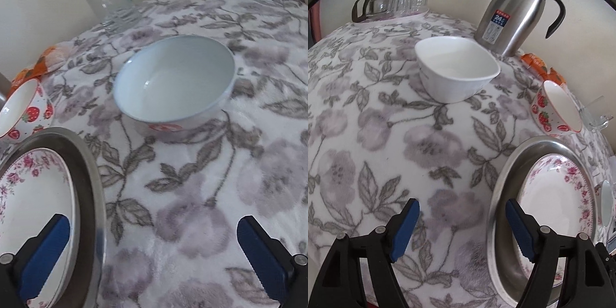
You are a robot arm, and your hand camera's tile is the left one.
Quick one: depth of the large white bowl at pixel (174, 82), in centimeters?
19.9
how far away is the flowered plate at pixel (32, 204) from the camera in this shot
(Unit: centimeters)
19.6
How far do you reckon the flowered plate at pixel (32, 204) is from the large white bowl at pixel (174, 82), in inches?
8.1
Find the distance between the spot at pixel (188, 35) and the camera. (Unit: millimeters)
184
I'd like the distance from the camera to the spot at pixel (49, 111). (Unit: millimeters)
274
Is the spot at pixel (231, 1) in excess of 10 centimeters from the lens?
Yes
